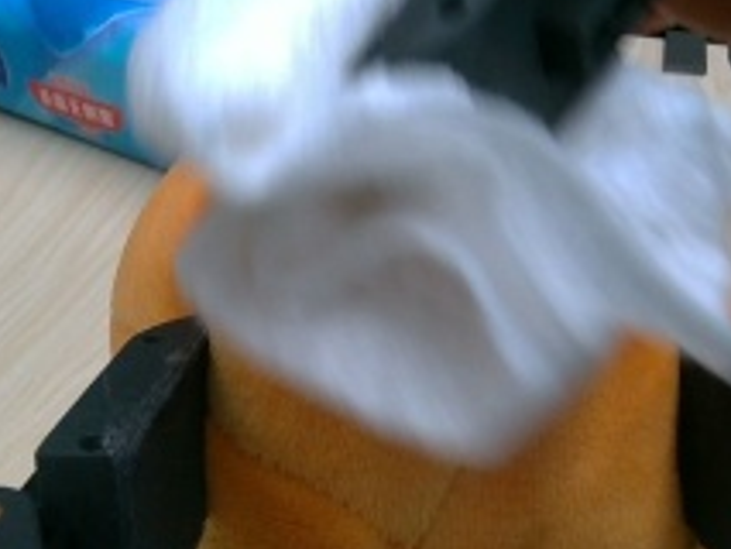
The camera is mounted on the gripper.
**Question:** Work out how far the surface at (657, 63) is from the camera's viewpoint.
(a) 210 millimetres
(b) 387 millimetres
**Answer:** b

**Question:** Work out how far the surface at (396, 454) is from the camera's viewpoint.
(a) 17 millimetres
(b) 8 millimetres
(c) 81 millimetres
(d) 37 millimetres
**Answer:** c

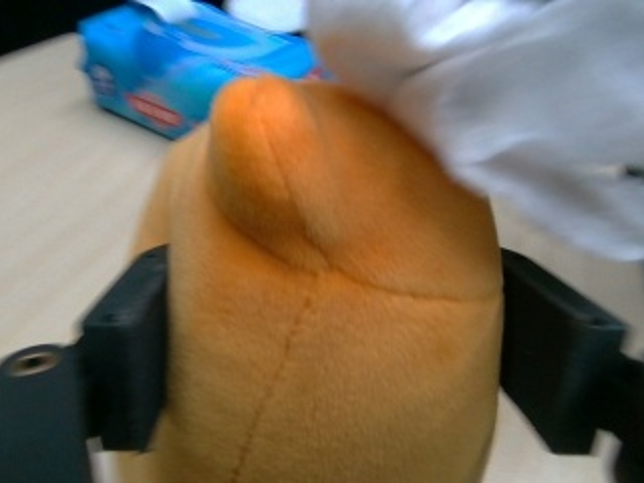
**Question:** Work out how far the surface at (409, 194) is from the camera's viewpoint.
(a) 108 millimetres
(b) 48 millimetres
(c) 32 millimetres
(d) 72 millimetres
**Answer:** d

**Question:** Work out how far the blue wipes pack at (188, 67) is from the camera's viewpoint.
(a) 756 millimetres
(b) 291 millimetres
(c) 469 millimetres
**Answer:** b

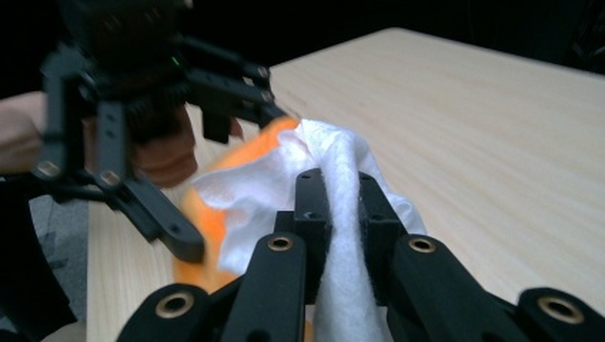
**Question:** Work out how far the white wipe at (343, 235) is from the camera's viewpoint.
(a) 152 millimetres
(b) 80 millimetres
**Answer:** b

**Question:** Work out how far the surface at (580, 143) is from the camera's viewpoint.
(a) 629 millimetres
(b) 298 millimetres
**Answer:** b

